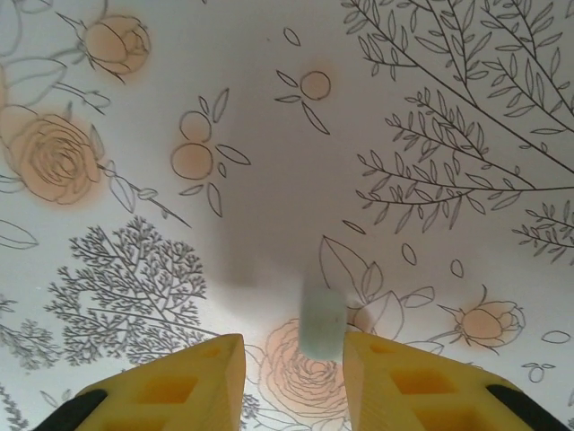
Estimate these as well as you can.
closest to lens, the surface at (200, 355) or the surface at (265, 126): The surface at (200, 355)
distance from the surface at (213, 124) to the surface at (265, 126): 0.015 meters
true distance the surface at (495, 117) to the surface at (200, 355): 0.101 meters
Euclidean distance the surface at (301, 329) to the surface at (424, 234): 0.048 meters
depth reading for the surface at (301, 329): 0.111 meters
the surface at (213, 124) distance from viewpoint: 0.103 meters
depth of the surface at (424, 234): 0.106 meters
